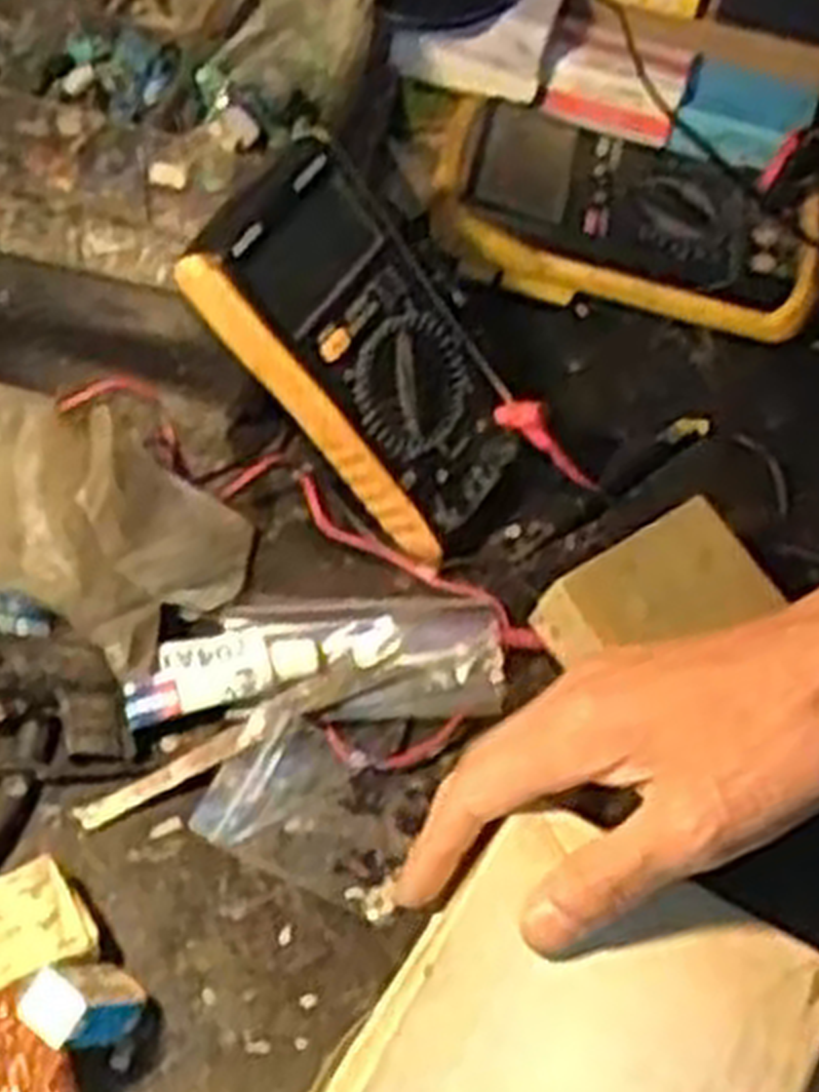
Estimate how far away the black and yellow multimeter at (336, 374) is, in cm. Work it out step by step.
Edges: (237, 191), (494, 493)
Physical size: about 16.4 cm
Apparent size = sqrt((494 - 237)^2 + (493 - 191)^2) = 397 px
Focal length: about 1520 px
Distance from the camera = focal length * physical size / apparent size = 1520 * 16.4 / 397 = 62.8 cm
